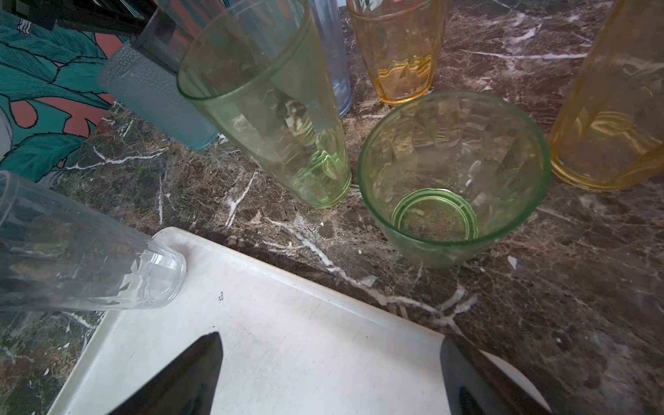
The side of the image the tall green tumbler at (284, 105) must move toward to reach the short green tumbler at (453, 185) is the right.
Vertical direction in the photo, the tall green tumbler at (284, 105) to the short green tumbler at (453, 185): down.
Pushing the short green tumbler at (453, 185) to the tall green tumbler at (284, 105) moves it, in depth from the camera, closer
